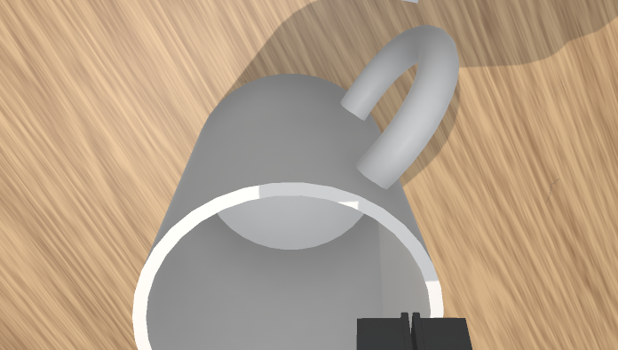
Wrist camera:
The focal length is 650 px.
Estimate the distance from the camera to the mug located at column 296, row 249.
=> approximately 24.7 cm
I'd like to know the distance between the mug located at column 296, row 249 and the spot at column 614, row 33.
=> approximately 13.8 cm
How far into the scene is the spot at column 60, row 91, counting from the camera?
=> approximately 22.6 cm
need distance the spot at column 308, row 123 to the spot at column 51, row 290
=> approximately 14.2 cm
From the spot at column 240, row 290, how far is the spot at column 60, row 91?
=> approximately 9.3 cm
